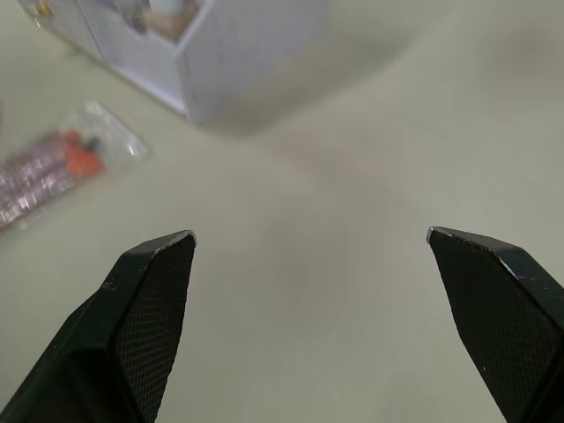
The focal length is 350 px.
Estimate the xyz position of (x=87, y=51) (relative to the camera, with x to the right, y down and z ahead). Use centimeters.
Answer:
(-19.1, -15.4, 33.4)

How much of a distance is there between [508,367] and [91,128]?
323 millimetres

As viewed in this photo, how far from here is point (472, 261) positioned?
80 millimetres

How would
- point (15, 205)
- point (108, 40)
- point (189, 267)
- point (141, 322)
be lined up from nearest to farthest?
point (141, 322) < point (189, 267) < point (15, 205) < point (108, 40)

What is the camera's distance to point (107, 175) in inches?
10.36

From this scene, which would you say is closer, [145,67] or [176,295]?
[176,295]

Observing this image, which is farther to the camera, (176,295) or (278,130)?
(278,130)

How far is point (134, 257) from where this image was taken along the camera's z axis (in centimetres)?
7.2

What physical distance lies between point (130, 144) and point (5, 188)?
9.5cm

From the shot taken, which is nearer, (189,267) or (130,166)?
(189,267)

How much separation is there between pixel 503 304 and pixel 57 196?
0.28m

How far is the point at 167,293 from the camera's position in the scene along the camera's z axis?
7.8 centimetres

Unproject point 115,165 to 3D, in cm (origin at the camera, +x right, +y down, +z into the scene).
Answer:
(-13.2, -3.5, 27.0)

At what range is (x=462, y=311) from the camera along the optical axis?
0.281ft

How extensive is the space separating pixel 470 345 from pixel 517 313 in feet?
0.07

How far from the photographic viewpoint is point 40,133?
0.947ft

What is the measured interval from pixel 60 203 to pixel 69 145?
5.8 centimetres

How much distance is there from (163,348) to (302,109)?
0.26 m

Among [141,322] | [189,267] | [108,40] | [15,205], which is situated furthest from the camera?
[108,40]

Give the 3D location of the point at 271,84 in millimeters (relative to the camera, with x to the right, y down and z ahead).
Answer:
(-10, -117, 321)

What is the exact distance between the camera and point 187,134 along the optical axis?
288 millimetres

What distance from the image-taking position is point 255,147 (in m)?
0.28

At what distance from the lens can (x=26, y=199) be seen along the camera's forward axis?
0.821ft
